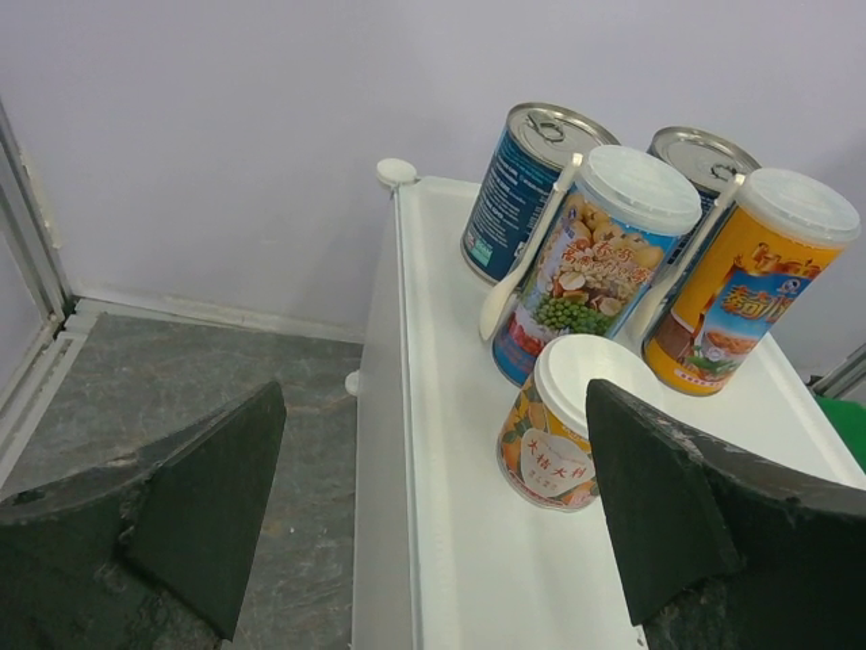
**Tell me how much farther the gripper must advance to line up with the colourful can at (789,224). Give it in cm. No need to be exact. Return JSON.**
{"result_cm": 14}

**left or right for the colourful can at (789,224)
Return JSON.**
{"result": "right"}

